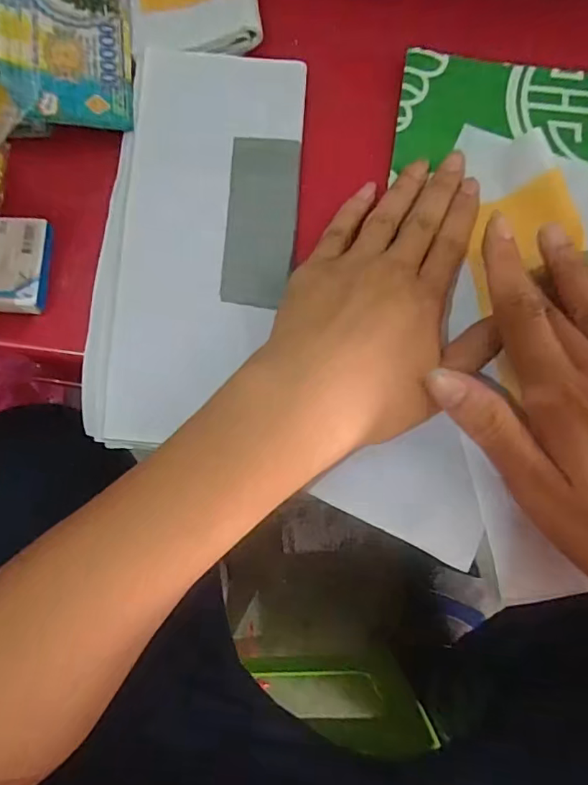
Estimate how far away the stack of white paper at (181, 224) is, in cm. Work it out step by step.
Edge pixels: (209, 53), (150, 449)
Physical size ≈ 22.6 cm
Apparent size = sqrt((209 - 150)^2 + (449 - 53)^2) = 400 px
Focal length ≈ 530 px
Distance = focal length * physical size / apparent size = 530 * 22.6 / 400 = 29.9 cm
